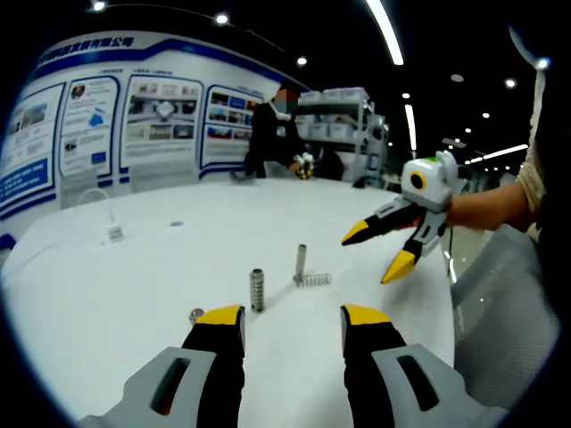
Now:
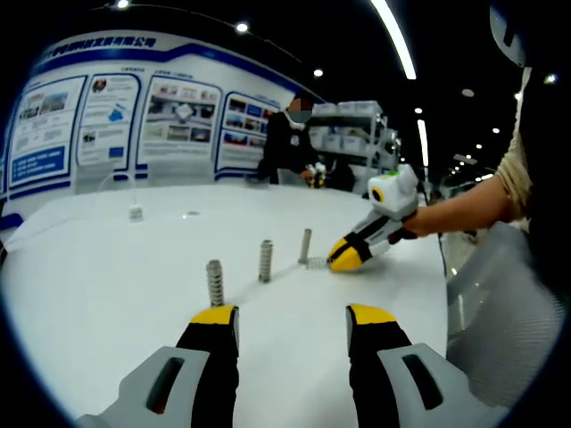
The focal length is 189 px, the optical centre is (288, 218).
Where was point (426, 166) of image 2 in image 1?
[414, 150]
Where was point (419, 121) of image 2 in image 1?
[407, 106]
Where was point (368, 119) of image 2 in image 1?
[355, 105]
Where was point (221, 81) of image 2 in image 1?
[202, 75]
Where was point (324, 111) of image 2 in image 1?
[309, 100]
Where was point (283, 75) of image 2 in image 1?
[265, 65]
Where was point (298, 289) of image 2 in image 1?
[296, 317]
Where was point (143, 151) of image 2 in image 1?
[125, 153]
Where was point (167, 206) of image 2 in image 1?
[149, 216]
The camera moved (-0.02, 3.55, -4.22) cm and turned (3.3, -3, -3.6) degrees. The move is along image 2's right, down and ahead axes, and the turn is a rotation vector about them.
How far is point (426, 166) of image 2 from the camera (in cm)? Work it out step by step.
Match in image 1: (414, 150)
Lens distortion: too large to triangulate
Depth by eye ≈ 436.5 cm
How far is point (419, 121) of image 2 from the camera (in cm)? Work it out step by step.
Match in image 1: (407, 106)
Lens distortion: too large to triangulate
Depth by eye ≈ 332.3 cm
